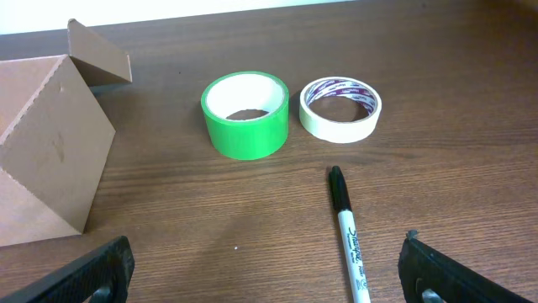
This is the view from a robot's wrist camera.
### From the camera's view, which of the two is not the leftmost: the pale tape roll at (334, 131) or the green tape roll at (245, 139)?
The pale tape roll

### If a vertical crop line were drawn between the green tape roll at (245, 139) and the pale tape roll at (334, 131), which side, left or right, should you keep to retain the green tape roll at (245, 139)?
Left

